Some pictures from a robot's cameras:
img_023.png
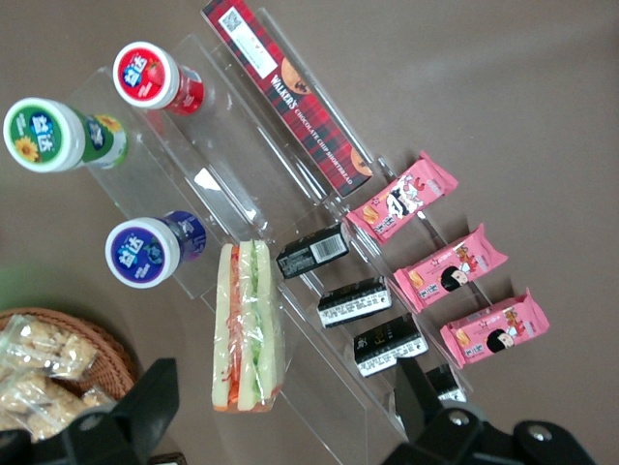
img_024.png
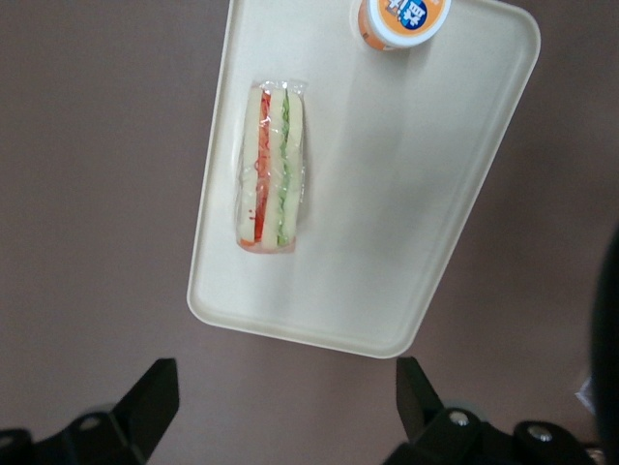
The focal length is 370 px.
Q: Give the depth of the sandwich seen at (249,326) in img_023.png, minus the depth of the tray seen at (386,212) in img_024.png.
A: -7.9 centimeters
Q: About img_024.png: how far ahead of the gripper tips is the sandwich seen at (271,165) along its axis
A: about 16.1 centimeters
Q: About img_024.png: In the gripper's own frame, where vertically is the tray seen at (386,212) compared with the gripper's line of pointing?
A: 4.4 centimeters up
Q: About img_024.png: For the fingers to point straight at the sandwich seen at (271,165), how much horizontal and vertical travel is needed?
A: 2.5 centimeters to the left, 8.9 centimeters up
